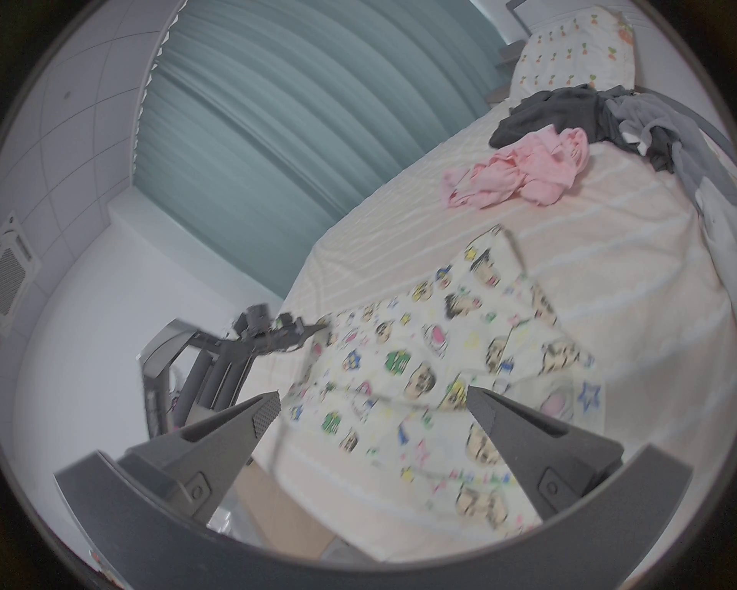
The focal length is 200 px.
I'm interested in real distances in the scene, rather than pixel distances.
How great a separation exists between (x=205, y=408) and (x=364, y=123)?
2909 millimetres

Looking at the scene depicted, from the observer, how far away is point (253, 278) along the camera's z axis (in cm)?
238.4

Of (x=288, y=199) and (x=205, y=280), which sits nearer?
(x=288, y=199)

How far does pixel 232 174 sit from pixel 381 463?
2.111 m

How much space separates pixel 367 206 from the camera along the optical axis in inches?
44.18

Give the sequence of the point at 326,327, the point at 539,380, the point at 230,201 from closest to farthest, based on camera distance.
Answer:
the point at 539,380 → the point at 326,327 → the point at 230,201

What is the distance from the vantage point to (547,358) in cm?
14.5

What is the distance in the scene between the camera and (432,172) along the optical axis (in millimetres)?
705

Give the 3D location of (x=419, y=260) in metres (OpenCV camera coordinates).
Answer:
(0.117, -0.078, 0.441)

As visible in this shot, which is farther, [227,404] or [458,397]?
[227,404]

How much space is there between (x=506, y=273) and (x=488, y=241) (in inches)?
2.38

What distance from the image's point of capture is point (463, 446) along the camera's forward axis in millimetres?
151

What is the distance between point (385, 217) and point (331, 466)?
0.803m

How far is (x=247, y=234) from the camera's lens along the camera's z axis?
72.95 inches

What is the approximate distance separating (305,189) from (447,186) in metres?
1.318

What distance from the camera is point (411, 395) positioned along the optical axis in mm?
256

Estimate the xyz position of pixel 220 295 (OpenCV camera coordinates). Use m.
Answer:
(-1.798, 0.004, 2.083)

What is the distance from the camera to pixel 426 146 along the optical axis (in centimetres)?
110.8

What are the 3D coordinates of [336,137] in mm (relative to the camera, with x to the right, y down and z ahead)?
(-221, -1088, 1144)

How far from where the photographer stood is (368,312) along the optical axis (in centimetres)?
46.1

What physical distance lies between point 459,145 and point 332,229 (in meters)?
1.024

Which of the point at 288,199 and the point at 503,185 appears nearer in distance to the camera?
the point at 503,185

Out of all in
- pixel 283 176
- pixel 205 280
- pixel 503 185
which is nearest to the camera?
pixel 503 185
